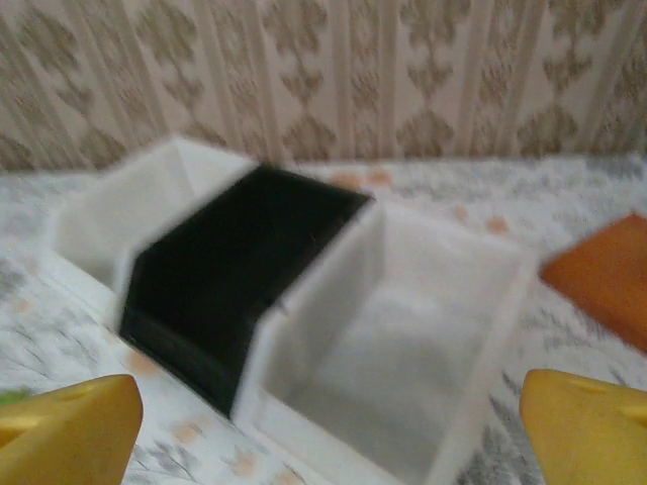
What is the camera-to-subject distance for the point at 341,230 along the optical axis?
0.277 meters

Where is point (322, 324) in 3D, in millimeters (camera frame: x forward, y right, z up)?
(276, -2, -58)

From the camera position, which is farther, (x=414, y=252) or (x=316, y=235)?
(x=316, y=235)

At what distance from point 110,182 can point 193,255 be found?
133 millimetres

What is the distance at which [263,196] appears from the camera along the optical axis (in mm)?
369

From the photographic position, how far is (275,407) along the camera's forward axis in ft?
0.734

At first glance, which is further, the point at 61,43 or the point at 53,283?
the point at 61,43

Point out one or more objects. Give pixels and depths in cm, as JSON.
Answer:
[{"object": "black bin", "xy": [234, 274], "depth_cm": 36.1}]

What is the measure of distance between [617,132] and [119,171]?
0.548 metres

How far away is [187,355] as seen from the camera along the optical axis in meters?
0.262

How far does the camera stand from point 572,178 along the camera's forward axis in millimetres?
430

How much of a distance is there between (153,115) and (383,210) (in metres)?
0.348

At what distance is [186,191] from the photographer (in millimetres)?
437

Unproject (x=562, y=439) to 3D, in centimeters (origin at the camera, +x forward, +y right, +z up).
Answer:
(7.9, 4.8, -4.0)

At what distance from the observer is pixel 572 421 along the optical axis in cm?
7.5

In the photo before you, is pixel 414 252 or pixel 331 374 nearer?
pixel 331 374

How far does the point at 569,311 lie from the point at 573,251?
0.182 ft

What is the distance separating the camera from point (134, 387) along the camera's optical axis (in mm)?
92
